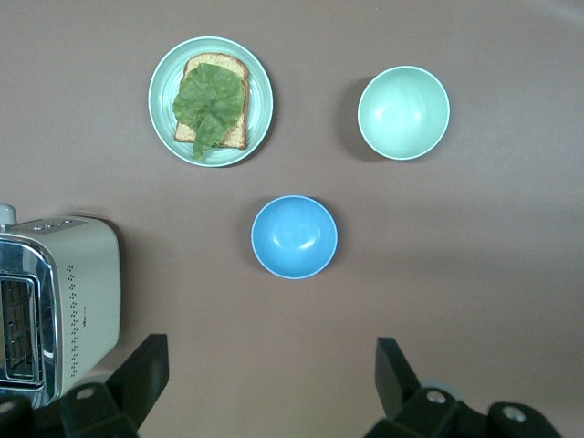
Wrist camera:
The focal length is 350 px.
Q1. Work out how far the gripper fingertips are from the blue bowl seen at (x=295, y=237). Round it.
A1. 44 centimeters

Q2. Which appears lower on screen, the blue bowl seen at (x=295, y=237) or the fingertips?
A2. the fingertips

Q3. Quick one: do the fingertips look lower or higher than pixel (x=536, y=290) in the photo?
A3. lower

